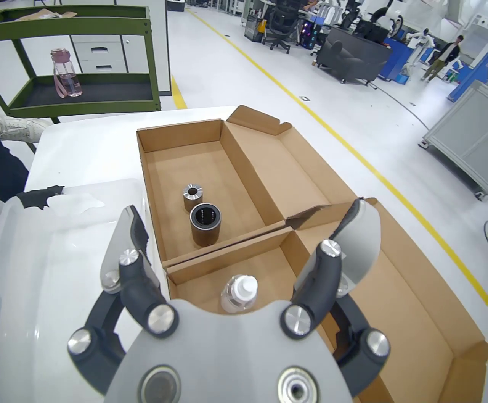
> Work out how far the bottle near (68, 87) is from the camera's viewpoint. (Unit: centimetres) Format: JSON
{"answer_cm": 83.5}
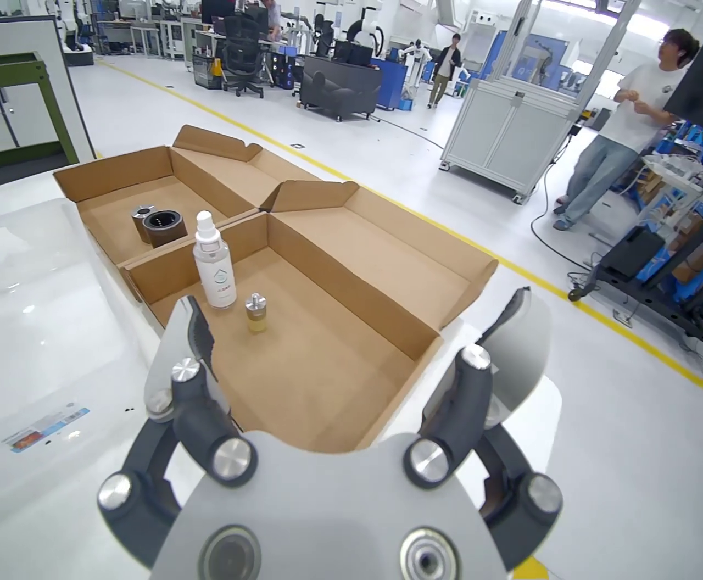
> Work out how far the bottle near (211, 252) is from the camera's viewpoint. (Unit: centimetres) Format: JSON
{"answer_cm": 29.8}
